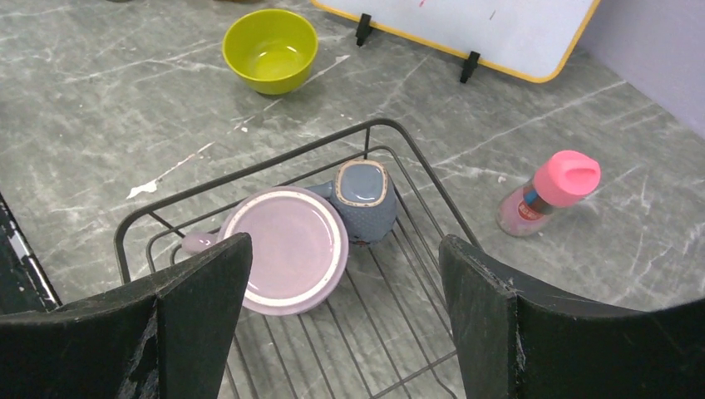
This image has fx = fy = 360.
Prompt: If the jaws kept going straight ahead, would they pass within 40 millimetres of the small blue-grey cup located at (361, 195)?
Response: No

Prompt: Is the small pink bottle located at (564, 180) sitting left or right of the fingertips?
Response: Right, that's it.

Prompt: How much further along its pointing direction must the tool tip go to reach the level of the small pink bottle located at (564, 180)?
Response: 11.8 centimetres in the pointing direction.

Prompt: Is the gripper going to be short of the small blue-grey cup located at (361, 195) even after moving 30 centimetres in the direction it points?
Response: No

